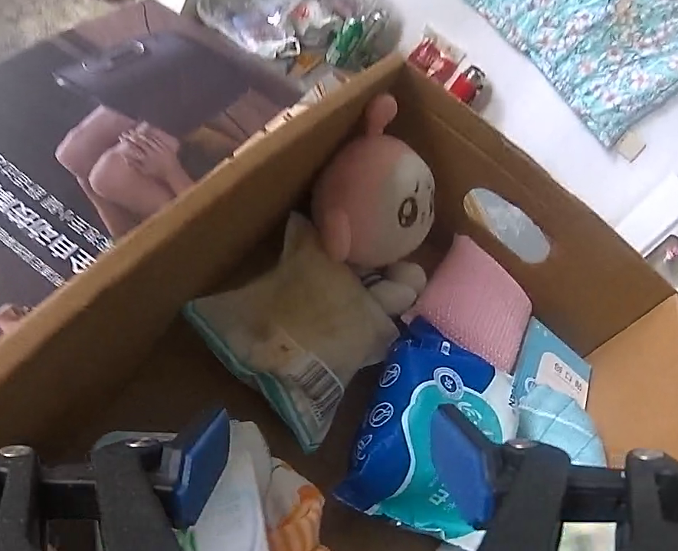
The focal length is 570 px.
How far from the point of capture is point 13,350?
0.15m

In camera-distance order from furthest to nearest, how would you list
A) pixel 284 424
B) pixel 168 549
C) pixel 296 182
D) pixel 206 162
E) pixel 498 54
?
pixel 498 54 → pixel 206 162 → pixel 296 182 → pixel 284 424 → pixel 168 549

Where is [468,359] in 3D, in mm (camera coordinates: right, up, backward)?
(81, -52, -350)

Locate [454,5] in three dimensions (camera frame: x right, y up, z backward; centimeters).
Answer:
(37.2, 86.4, -168.1)

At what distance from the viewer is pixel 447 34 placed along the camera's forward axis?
1.75 meters

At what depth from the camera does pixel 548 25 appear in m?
1.59

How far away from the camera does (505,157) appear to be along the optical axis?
42.2 centimetres

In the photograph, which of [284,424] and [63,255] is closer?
[284,424]

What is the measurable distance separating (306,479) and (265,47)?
1446 millimetres

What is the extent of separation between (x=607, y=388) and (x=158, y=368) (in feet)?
1.08

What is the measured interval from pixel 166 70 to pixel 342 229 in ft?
1.05

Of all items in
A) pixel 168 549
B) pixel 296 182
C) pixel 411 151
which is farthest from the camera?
pixel 411 151

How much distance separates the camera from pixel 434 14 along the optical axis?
5.642 ft

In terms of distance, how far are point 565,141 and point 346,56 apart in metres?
0.78

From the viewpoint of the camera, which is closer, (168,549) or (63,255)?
(168,549)

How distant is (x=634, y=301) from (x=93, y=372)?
40.3 centimetres

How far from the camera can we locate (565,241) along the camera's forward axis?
17.10 inches

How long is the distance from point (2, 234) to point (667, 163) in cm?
191.6

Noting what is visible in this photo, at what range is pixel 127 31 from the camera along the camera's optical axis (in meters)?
0.57

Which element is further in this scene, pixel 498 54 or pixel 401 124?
pixel 498 54

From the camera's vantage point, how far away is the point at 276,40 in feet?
5.04

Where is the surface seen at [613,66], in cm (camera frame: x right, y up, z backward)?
(86.2, 65.8, -158.2)

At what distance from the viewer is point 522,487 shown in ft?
0.28
